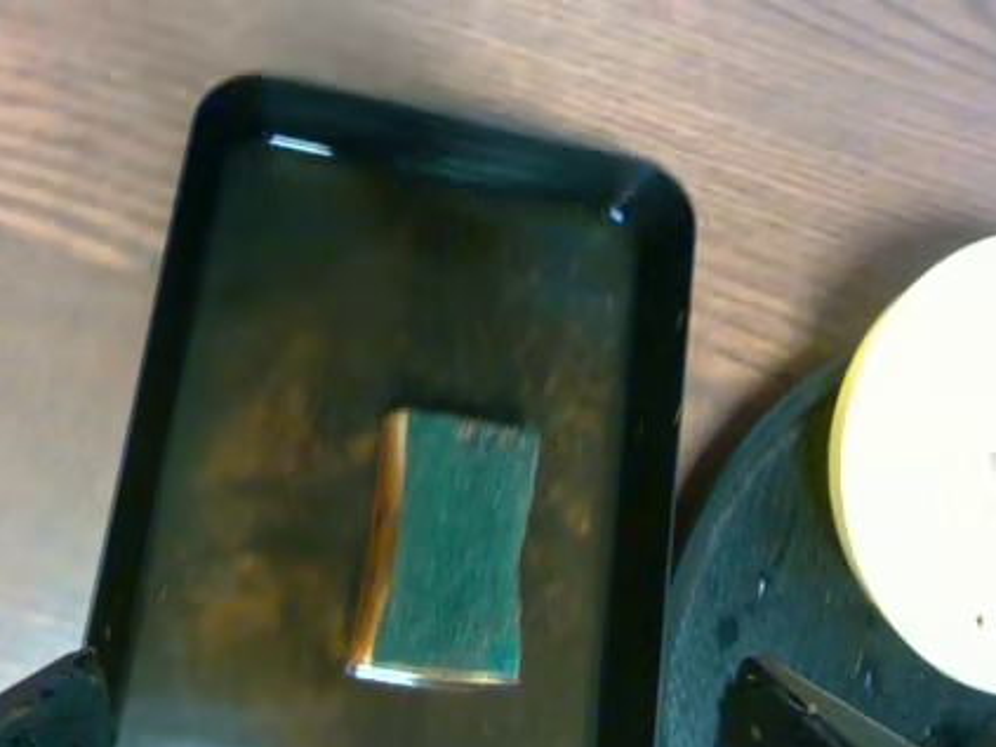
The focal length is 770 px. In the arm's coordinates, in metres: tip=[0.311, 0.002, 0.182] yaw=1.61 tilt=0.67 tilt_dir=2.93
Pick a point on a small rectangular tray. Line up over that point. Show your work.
Small rectangular tray: at (425, 260)
Spot straight below the gripper: (314, 613)
Gap right in the picture ≈ 0.038 m
Gap up in the picture ≈ 0.139 m
Picture right, in the arm's axes = (cos(yaw), sin(yaw)) = (cos(1.61), sin(1.61)) = (-0.039, 0.999)
Picture up, in the arm's axes = (-sin(yaw), cos(yaw)) = (-0.999, -0.039)
Move = gap right · picture right + gap up · picture up = 0.038 · (-0.039, 0.999) + 0.139 · (-0.999, -0.039) = (-0.140, 0.033) m
Goal = tip + move = (0.311, 0.002) + (-0.140, 0.033) = (0.171, 0.035) m
Distance to move = √((-0.140)² + 0.033²) = 0.144 m
Lined up before the move (within 0.02 m)? 0.144 ≥ 0.02, so no
